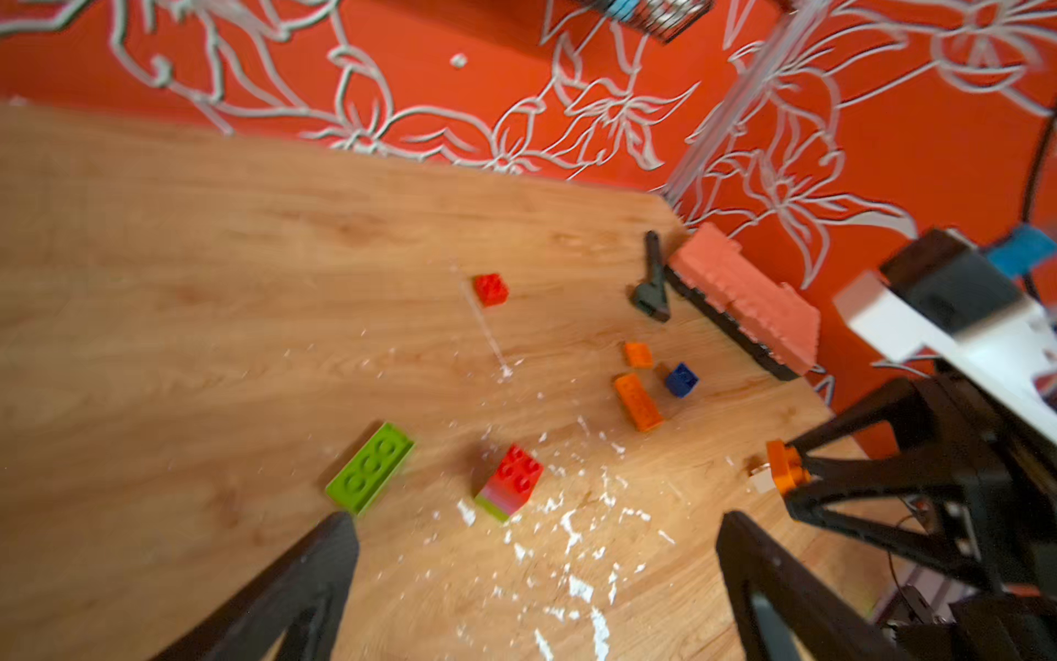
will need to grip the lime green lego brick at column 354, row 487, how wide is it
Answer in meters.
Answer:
0.031 meters.
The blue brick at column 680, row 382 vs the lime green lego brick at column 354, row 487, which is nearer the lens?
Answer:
The lime green lego brick.
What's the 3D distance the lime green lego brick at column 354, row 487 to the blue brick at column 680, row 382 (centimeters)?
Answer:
38.3 centimeters.
